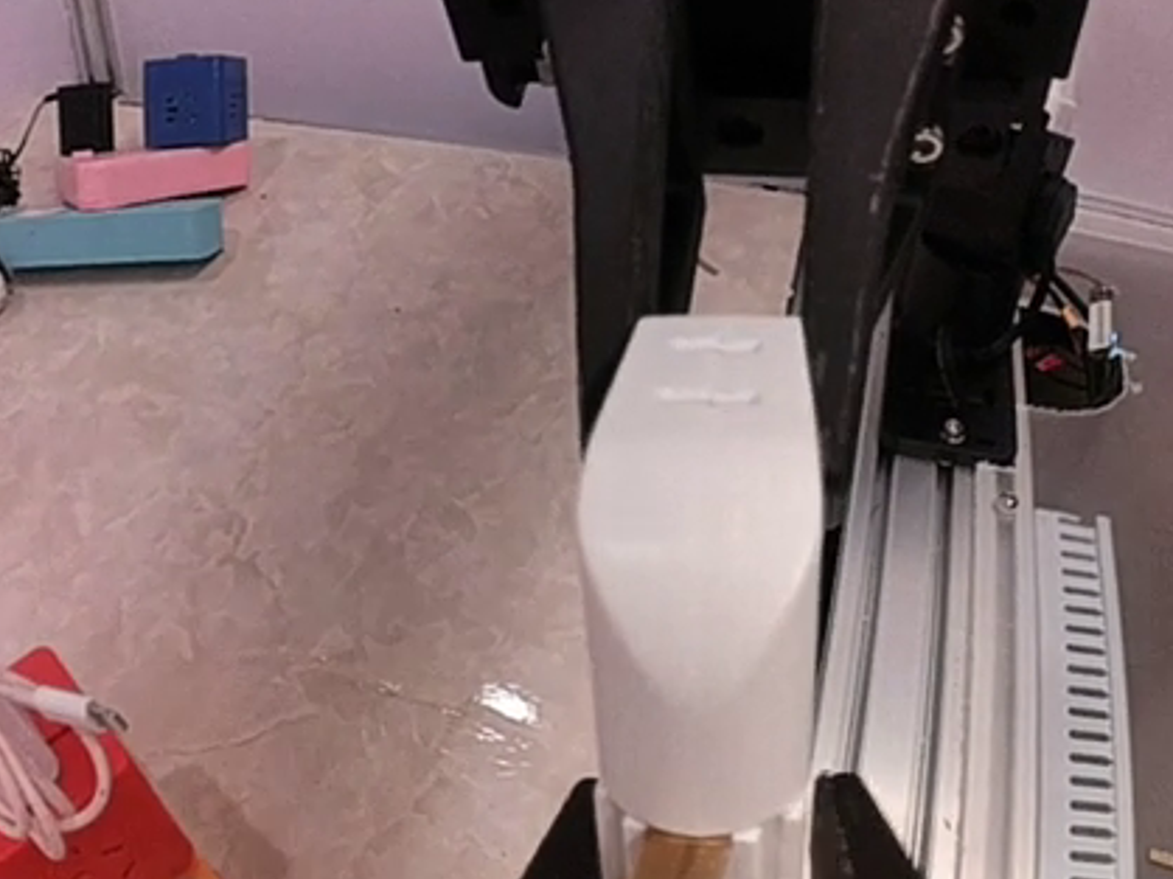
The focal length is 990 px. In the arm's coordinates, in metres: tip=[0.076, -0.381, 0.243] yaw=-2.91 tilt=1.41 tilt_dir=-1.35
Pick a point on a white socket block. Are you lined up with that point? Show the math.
White socket block: at (697, 602)
Going straight down, the gripper lands at: (716, 812)
Error right in the picture: about -0.005 m
Error up in the picture: about -0.008 m (measured parallel to the ground, though from here the point appears above the landing spot)
Picture right, in the arm's axes = (cos(yaw), sin(yaw)) = (cos(-2.91), sin(-2.91)) = (-0.973, -0.230)
Picture up, in the arm's axes = (-sin(yaw), cos(yaw)) = (0.230, -0.973)
Move = error right * picture right + error up * picture up = -0.005 * (-0.973, -0.230) + (-0.008) * (0.230, -0.973) = (0.003, 0.009) m
Target = tip + move = (0.076, -0.381) + (0.003, 0.009) = (0.079, -0.372) m
Distance to move = sqrt(0.003^2 + 0.009^2) = 0.009 m
Lined up (within 0.02 m)? 0.009 < 0.02, so yes
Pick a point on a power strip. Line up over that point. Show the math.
Power strip: at (94, 877)
Going straight down, the gripper lands at: (716, 812)
Error right in the picture: about -0.164 m
Error up in the picture: about 0.038 m (measured parallel to the ground, though from here the point appears below the landing spot)
Picture right, in the arm's axes = (cos(yaw), sin(yaw)) = (cos(-2.91), sin(-2.91)) = (-0.973, -0.230)
Picture up, in the arm's axes = (-sin(yaw), cos(yaw)) = (0.230, -0.973)
Move = error right * picture right + error up * picture up = -0.164 * (-0.973, -0.230) + 0.038 * (0.230, -0.973) = (0.168, 0.001) m
Target = tip + move = (0.076, -0.381) + (0.168, 0.001) = (0.244, -0.380) m
Distance to move = sqrt(0.168^2 + 0.001^2) = 0.168 m
Lined up before moving (within 0.02 m)? 0.168 >= 0.02, so no
